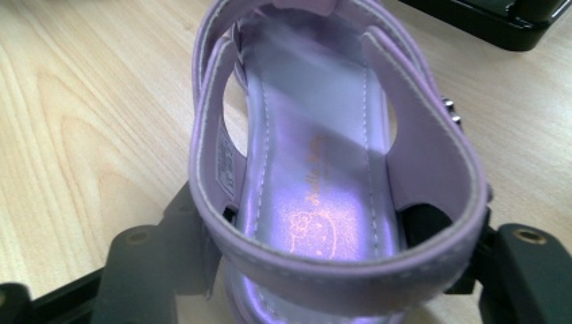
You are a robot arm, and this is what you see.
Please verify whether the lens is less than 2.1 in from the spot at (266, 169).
no
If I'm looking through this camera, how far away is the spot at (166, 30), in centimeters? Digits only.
17.2
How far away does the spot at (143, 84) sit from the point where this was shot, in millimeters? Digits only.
149
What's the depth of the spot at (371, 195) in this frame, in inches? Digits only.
3.5
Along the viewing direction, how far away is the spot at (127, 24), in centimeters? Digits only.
17.6
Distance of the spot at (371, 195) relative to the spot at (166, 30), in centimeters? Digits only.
15.4
